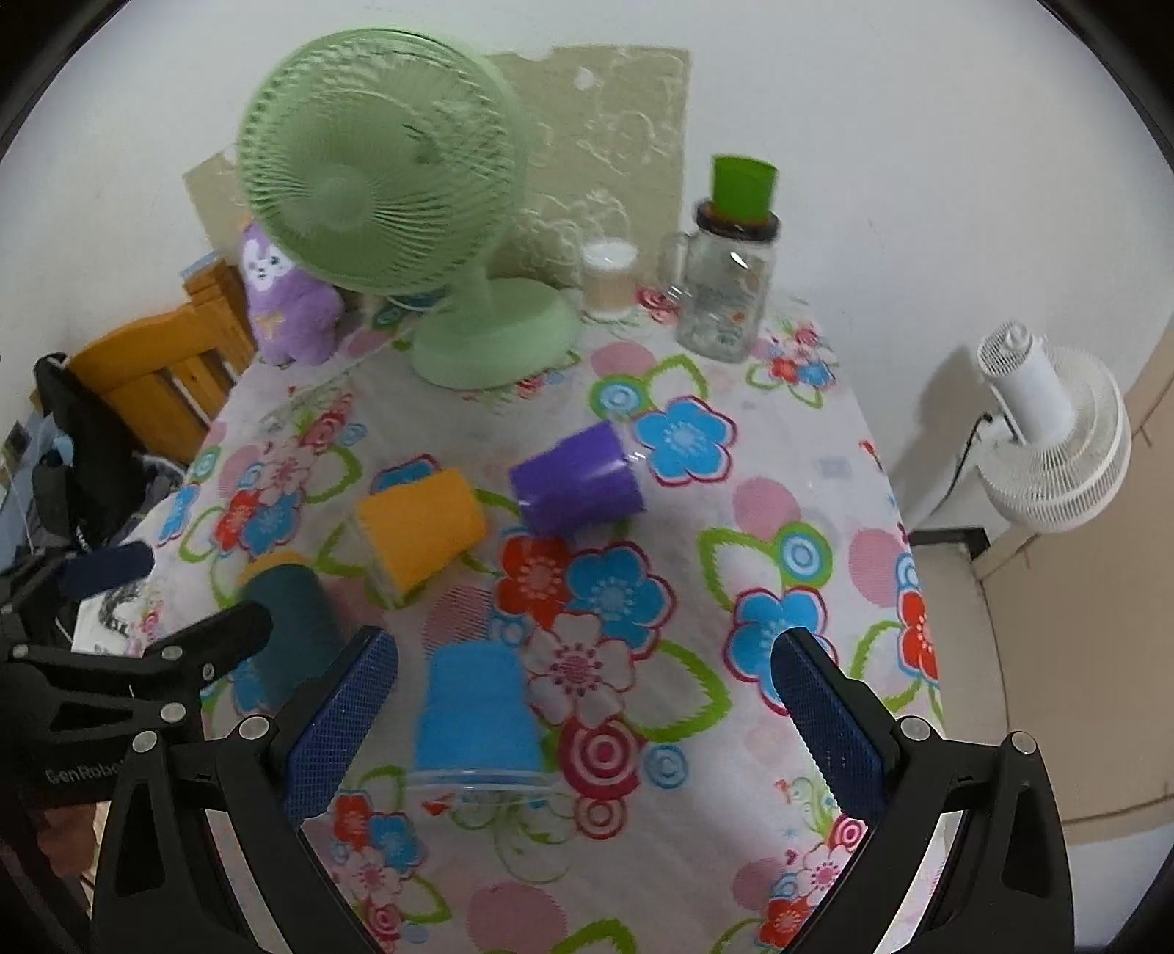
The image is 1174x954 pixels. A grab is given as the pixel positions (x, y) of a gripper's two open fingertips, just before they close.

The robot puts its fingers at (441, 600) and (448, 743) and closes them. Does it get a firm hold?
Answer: No

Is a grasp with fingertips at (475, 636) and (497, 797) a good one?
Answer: Yes

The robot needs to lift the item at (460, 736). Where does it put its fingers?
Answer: [[472, 796], [473, 636]]

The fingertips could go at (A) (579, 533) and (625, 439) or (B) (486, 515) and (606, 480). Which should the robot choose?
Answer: A

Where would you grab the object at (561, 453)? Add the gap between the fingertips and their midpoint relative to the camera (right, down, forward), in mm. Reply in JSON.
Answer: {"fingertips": [[537, 449], [569, 551]], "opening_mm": 84, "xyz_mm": [-20, -3, 292]}

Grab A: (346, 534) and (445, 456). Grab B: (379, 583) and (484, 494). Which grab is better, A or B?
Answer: B

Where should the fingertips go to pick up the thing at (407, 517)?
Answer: [[373, 572], [471, 479]]

